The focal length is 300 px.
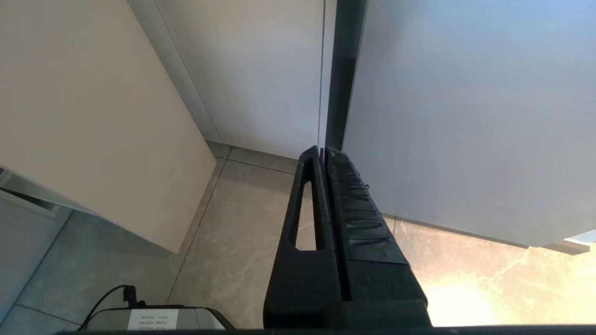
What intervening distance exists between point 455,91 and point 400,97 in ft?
0.244

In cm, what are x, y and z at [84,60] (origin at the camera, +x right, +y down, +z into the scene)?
(-30.4, -15.2, 41.7)

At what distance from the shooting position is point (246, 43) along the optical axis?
1.794 ft

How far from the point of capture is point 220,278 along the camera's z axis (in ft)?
2.740

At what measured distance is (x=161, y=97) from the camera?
1.971 feet

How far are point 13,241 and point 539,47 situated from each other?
43.68 inches

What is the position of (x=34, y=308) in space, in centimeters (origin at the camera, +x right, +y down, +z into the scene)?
(-72.5, 38.0, 80.7)

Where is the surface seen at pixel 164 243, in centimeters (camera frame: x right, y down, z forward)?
(-33.3, 18.1, 72.6)

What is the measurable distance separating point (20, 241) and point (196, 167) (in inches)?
18.77

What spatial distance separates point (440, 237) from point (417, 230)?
7.0 centimetres

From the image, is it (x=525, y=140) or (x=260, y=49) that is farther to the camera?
(x=260, y=49)

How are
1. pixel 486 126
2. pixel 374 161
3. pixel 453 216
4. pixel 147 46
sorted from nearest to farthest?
pixel 486 126, pixel 147 46, pixel 374 161, pixel 453 216

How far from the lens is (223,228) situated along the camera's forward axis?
890 millimetres

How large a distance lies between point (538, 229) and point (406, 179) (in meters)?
0.382

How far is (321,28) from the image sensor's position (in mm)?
478

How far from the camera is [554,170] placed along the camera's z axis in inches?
20.09

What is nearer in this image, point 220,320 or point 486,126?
point 486,126

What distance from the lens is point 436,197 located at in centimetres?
70.8

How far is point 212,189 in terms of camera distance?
94.3 cm

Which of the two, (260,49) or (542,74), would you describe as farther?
(260,49)

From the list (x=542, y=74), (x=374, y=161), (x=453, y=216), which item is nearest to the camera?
(x=542, y=74)

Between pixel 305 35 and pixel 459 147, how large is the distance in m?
0.326

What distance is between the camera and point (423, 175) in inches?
24.99
